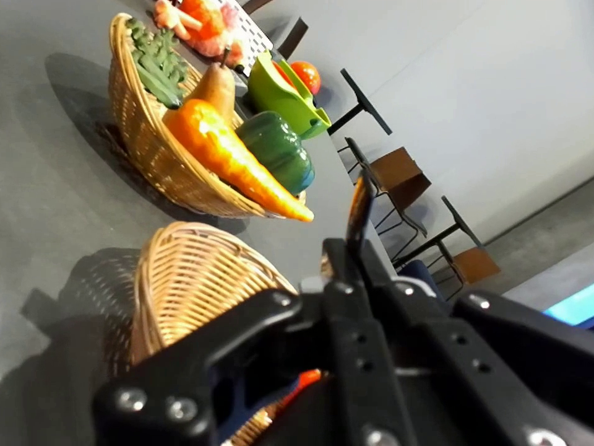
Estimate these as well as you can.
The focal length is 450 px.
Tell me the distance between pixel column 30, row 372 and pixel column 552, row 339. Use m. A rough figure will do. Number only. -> 0.20
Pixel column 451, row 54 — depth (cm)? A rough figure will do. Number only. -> 306
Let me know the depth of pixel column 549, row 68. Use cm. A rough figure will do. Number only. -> 311
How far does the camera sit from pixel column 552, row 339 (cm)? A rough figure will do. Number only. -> 11
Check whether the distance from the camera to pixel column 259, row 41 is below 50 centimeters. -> no
